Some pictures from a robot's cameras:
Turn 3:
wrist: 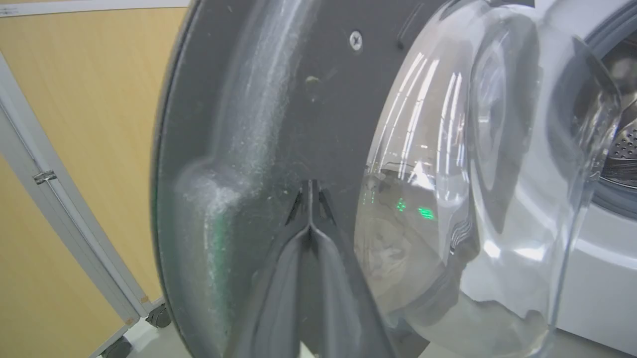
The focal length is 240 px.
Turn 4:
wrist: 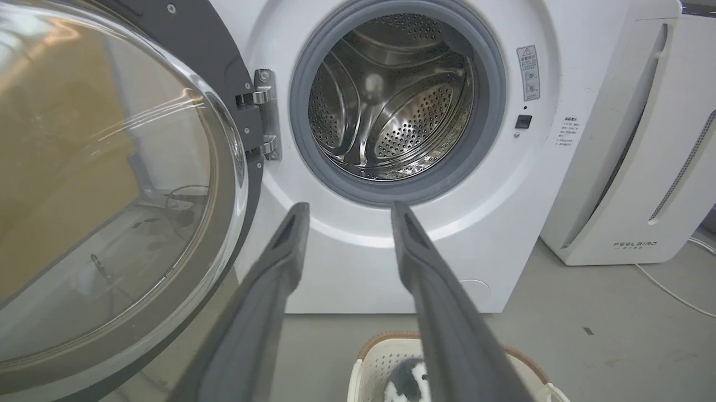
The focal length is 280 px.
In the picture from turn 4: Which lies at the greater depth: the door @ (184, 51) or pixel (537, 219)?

Between the door @ (184, 51) and pixel (537, 219), the greater distance from the camera belongs to pixel (537, 219).

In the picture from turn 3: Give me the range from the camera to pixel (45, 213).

Pixel (45, 213) lies at roughly 475 mm from the camera.

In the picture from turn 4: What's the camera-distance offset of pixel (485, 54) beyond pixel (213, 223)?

The difference in camera distance, pixel (485, 54) minus pixel (213, 223), is 55 mm.

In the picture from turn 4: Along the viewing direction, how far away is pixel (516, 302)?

In camera coordinates, pixel (516, 302) has a depth of 707 mm.

